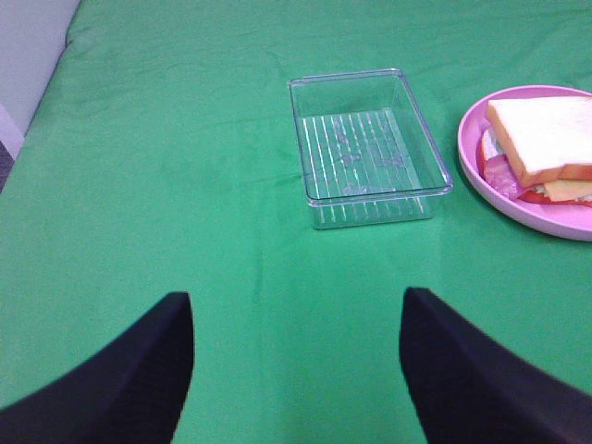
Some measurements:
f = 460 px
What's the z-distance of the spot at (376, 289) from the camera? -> 39.9 cm
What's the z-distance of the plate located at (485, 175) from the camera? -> 46.0 cm
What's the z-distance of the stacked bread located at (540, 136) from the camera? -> 43.8 cm
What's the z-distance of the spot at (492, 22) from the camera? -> 68.6 cm
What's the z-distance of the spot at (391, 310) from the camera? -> 38.5 cm
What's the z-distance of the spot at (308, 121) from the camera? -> 55.0 cm
